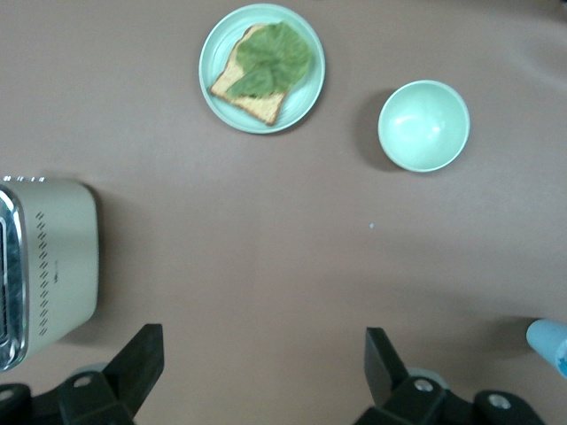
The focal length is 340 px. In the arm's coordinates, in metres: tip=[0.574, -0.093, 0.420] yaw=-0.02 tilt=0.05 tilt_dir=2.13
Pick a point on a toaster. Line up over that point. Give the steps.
Toaster: pixel (45, 256)
Going straight down, the gripper lands at: (287, 240)
Error right in the image ≈ -0.324 m
Error up in the image ≈ -0.002 m
Image right, in the arm's axes = (cos(yaw), sin(yaw)) = (cos(-0.02), sin(-0.02)) = (1.000, -0.020)
Image up, in the arm's axes = (-sin(yaw), cos(yaw)) = (0.020, 1.000)
Move = error right * image right + error up * image up = -0.324 * (1.000, -0.020) + (-0.002) * (0.020, 1.000) = (-0.324, 0.004) m
Target = tip + move = (0.574, -0.093) + (-0.324, 0.004) = (0.250, -0.089) m
Distance to move = sqrt((-0.324)^2 + 0.004^2) = 0.324 m
Already lined up (within 0.02 m)? 0.324 >= 0.02, so no
